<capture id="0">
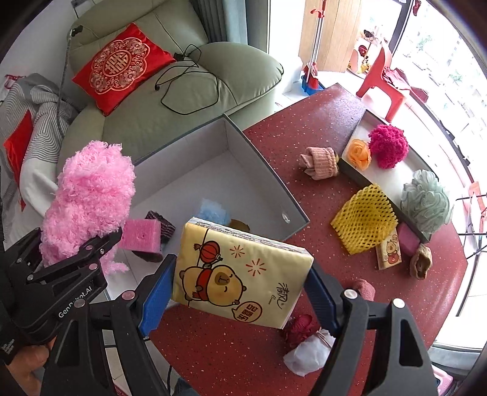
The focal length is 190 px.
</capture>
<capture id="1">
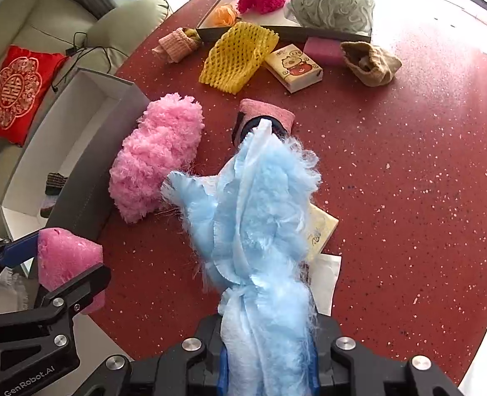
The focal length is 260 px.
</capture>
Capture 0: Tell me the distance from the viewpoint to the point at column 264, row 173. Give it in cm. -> From the lens, the point at column 264, row 173 is about 26.0 cm away.
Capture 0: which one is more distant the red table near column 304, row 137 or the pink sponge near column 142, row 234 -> Of the red table near column 304, row 137 and the pink sponge near column 142, row 234, the more distant from the viewpoint is the red table.
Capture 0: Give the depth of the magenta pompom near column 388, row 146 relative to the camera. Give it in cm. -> The distance between the lens and the magenta pompom near column 388, row 146 is 28.1 cm.
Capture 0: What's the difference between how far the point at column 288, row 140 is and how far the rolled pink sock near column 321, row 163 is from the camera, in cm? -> The depth gap between the rolled pink sock near column 321, row 163 and the farther point at column 288, row 140 is 7.2 cm.
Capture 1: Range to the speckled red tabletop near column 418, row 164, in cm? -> Along the camera's viewing axis, the speckled red tabletop near column 418, row 164 is 25.8 cm out.
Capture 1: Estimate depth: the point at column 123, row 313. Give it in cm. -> In camera coordinates, the point at column 123, row 313 has a depth of 29.3 cm.
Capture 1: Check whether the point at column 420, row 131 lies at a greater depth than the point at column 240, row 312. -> Yes.
